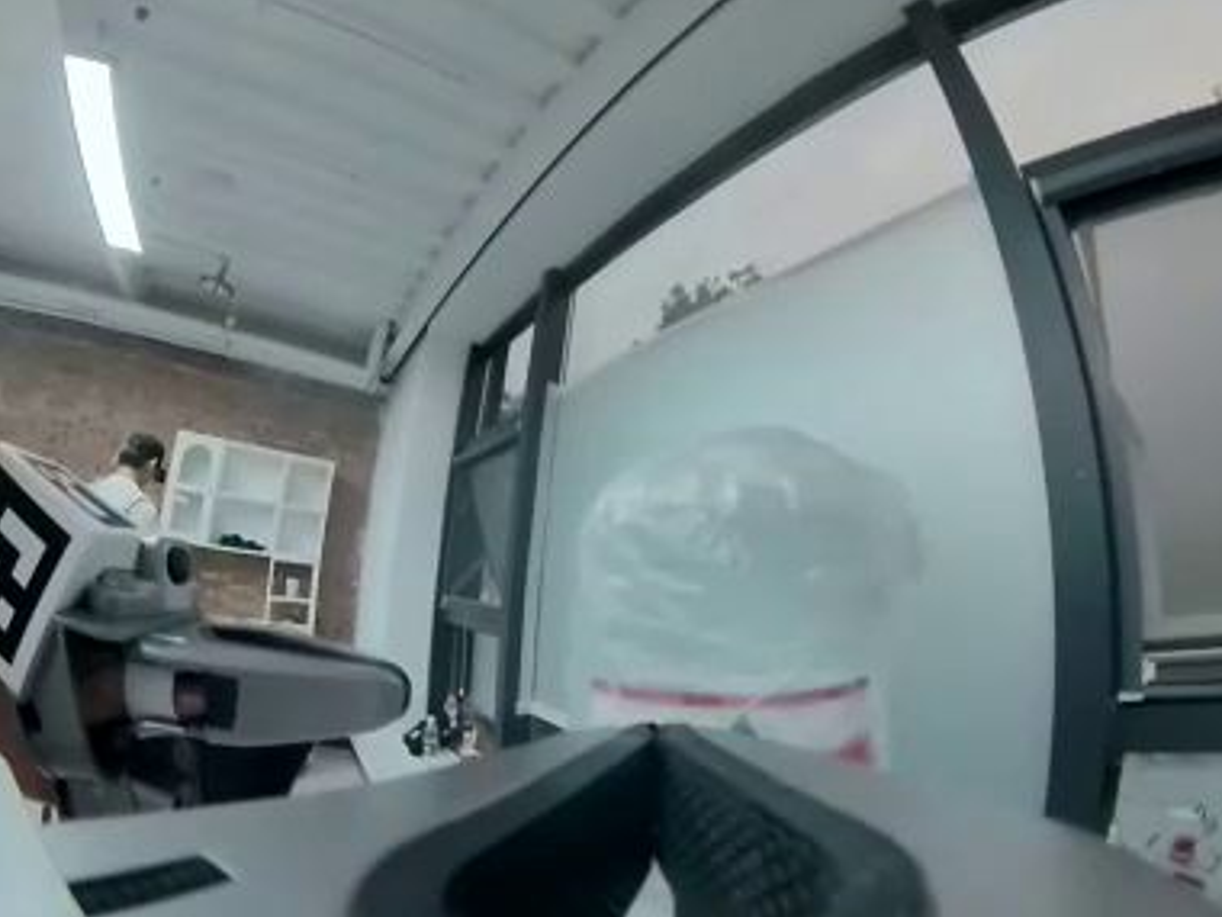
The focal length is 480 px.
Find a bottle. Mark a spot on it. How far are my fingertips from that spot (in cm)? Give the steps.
Where the fingertips would meet: at (643, 714), depth ~ 10.7 cm
Bottle: at (741, 577), depth ~ 29.3 cm
Ahead = object depth - fingertip depth = 29.3 - 10.7 = 18.6 cm
Right of the fingertips ~ 4.9 cm
Down from the fingertips ~ 0.2 cm
Straight-line distance = sqrt(ahead**2 + right**2 + down**2) = sqrt(18.6**2 + 4.9**2 + 0.2**2) = 19.2 cm
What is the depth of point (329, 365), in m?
2.693
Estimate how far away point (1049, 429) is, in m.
0.593
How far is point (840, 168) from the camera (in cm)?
105.3
